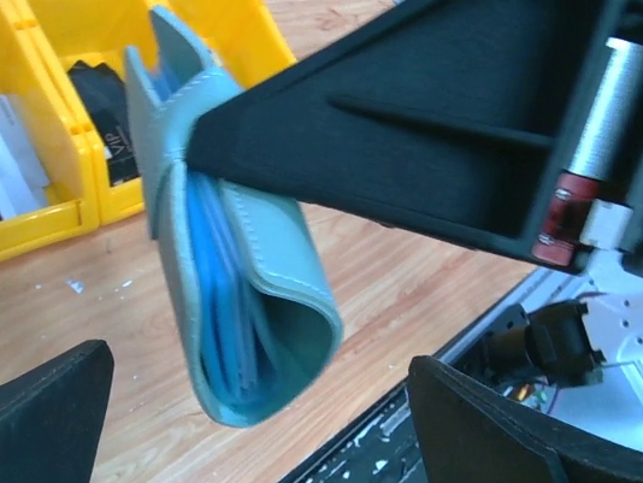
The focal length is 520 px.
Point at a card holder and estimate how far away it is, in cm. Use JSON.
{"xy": [260, 325], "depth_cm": 12.7}
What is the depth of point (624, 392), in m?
0.765
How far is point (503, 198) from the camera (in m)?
0.115
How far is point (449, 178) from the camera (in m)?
0.116
